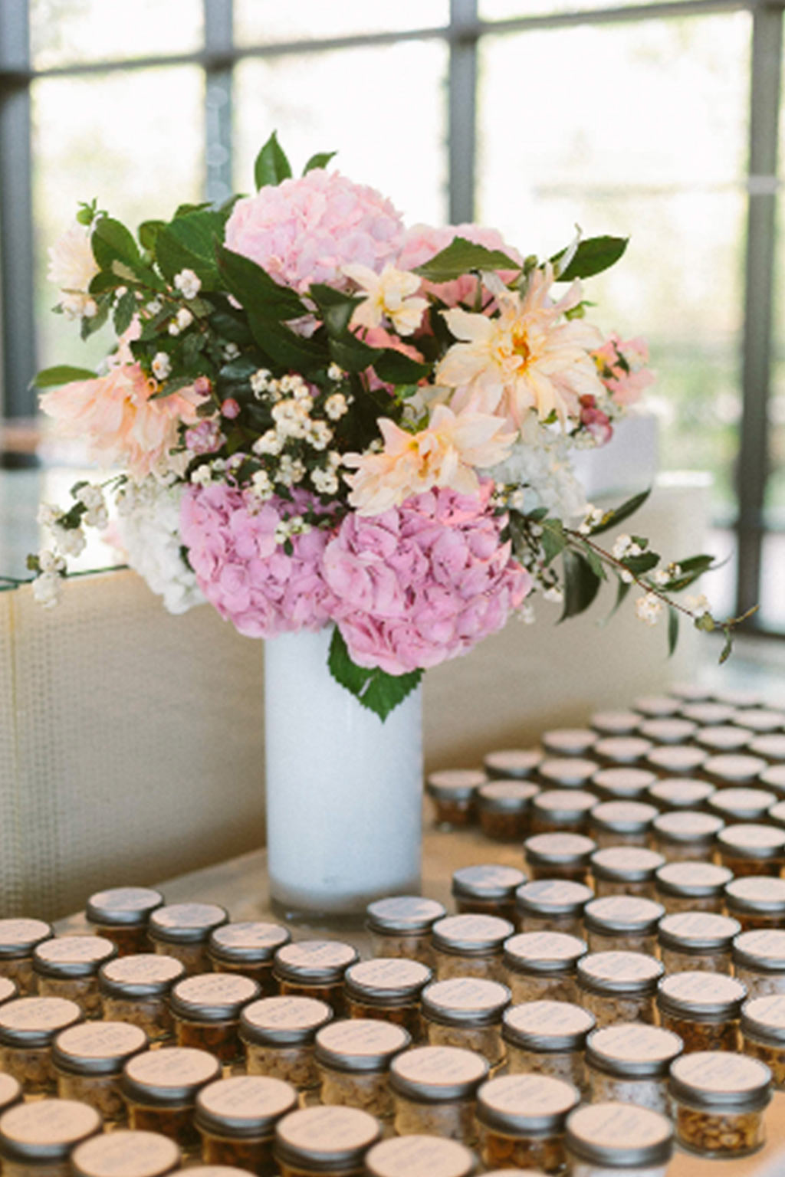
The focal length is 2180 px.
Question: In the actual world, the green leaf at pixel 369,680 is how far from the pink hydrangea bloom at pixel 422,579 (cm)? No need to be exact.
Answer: 15 centimetres

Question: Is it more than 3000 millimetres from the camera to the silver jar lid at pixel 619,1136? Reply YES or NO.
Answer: NO

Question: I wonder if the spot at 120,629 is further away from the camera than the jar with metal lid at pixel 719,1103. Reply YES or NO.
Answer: YES

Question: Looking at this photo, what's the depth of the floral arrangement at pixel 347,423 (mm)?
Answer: 1732 millimetres

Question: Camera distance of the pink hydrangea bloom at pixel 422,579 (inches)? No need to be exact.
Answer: 68 inches

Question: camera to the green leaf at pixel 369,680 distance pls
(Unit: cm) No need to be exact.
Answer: 183 centimetres

